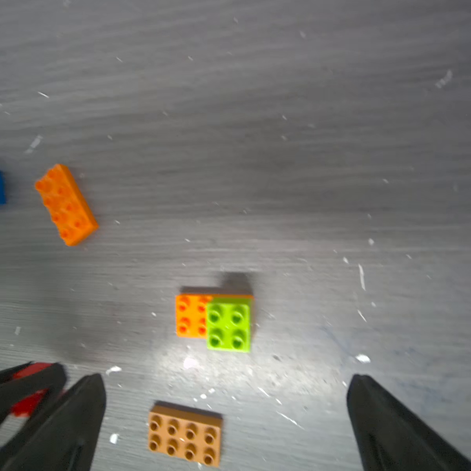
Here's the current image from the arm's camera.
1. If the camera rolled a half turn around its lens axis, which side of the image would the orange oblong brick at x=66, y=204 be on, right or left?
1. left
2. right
2
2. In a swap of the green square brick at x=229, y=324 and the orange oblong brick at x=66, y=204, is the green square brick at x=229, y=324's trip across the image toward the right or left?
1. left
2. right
1
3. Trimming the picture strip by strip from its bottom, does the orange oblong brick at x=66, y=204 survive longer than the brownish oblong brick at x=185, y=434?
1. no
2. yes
2
